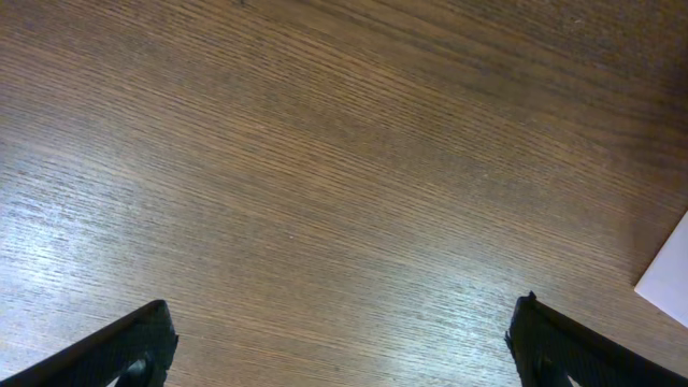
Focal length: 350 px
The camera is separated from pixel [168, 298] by 20.4 cm.
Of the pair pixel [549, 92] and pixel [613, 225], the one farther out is pixel [613, 225].
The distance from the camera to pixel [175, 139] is 17.5 cm.
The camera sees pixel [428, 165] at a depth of 18.6 cm.
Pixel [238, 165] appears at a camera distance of 18.1 cm.
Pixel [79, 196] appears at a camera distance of 18.1 cm.
